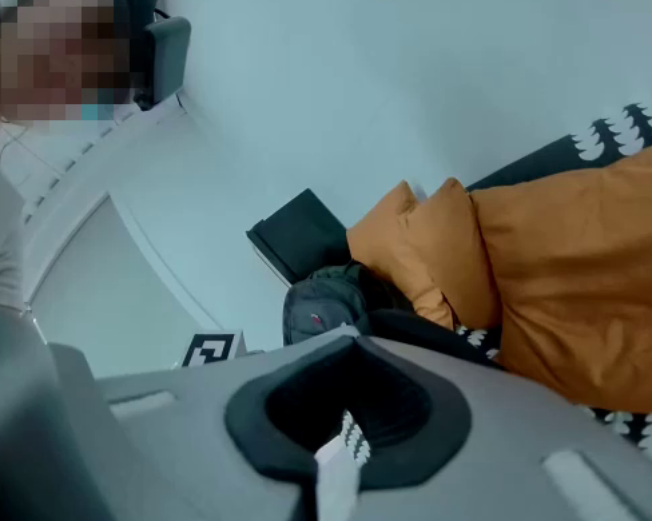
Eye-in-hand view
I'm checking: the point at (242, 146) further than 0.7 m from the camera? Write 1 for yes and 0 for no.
1
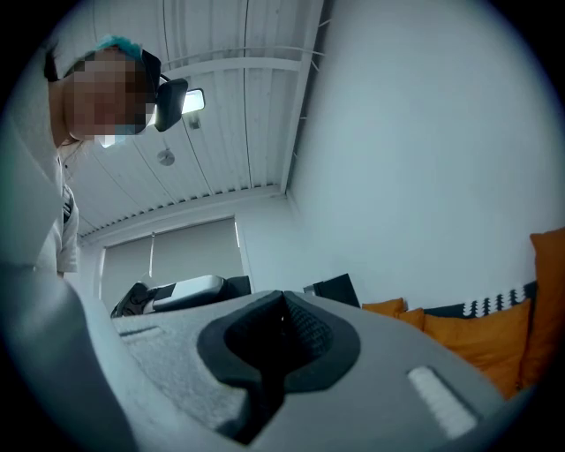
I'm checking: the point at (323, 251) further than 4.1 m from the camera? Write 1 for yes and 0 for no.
0
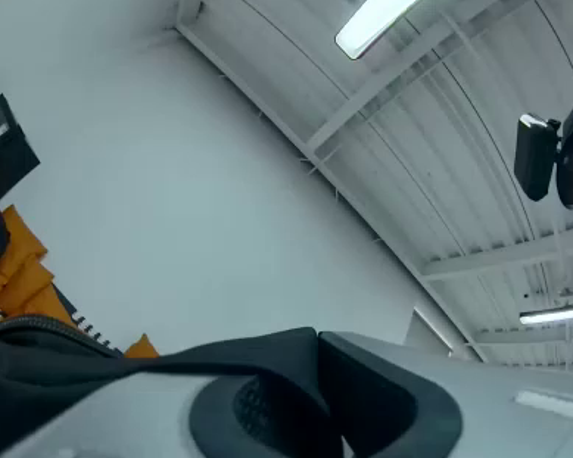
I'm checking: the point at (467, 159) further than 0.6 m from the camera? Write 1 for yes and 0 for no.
1
